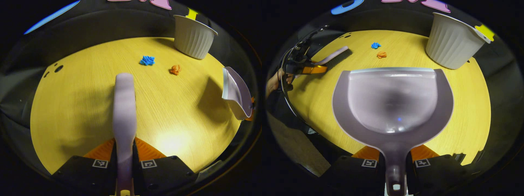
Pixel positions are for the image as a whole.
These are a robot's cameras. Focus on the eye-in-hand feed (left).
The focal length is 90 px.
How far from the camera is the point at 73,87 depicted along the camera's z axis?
212mm

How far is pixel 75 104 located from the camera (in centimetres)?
18.7

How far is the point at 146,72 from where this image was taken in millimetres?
231

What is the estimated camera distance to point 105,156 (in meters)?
0.081

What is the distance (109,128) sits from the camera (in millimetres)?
158

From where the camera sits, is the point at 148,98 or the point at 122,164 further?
the point at 148,98

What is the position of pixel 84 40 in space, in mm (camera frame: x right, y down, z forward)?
(-210, -309, 281)

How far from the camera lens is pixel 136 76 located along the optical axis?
22.4 cm

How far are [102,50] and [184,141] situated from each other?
0.438 m

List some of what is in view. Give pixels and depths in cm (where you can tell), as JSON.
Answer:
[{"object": "yellow wooden desktop", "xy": [73, 108], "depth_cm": 18.0}, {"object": "white ribbed garbage bin", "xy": [192, 38]}, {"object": "pale lilac plastic broom", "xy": [123, 108]}]

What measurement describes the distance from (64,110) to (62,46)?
34.8cm

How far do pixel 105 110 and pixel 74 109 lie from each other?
8.3 cm

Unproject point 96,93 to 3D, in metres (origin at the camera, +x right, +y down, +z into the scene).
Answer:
(-0.083, -0.014, 0.200)

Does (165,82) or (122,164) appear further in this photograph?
(165,82)

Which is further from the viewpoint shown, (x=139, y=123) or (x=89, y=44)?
(x=89, y=44)

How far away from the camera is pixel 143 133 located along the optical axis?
0.153m

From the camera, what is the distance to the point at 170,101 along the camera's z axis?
0.186m

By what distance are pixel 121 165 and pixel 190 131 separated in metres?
0.159
